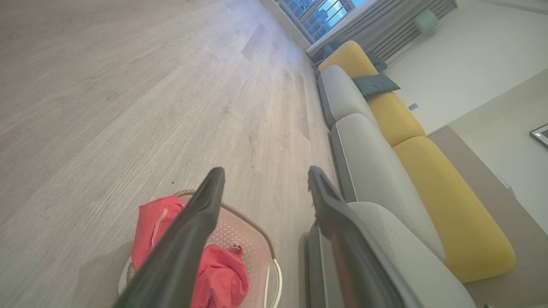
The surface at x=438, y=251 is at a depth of 3 ft.
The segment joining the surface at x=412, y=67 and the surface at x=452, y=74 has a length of 2 ft.
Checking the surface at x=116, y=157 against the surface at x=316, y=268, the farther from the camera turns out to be the surface at x=316, y=268.
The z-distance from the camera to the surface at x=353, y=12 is 11 ft.
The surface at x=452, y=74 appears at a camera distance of 8 ft.
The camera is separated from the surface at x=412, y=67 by 10 ft.
